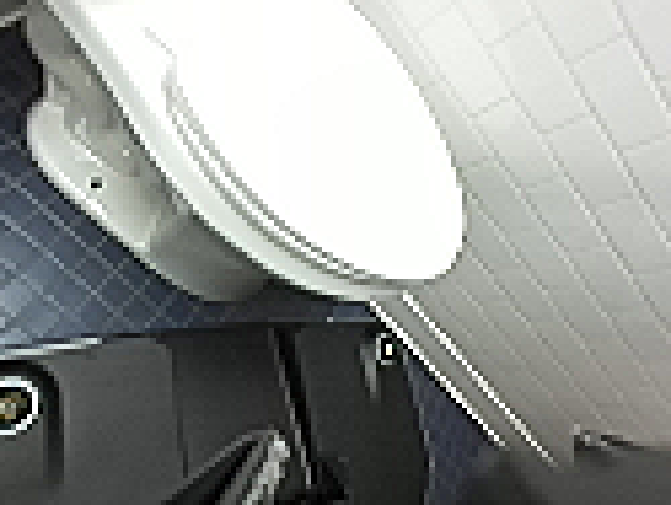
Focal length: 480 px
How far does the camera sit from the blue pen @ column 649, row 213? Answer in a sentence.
I can't tell, because I don't see any blue pen.
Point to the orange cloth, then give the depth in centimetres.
No orange cloth in view, so I can't say.
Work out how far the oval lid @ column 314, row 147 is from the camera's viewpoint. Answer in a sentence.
I'd say 56.1 centimetres.
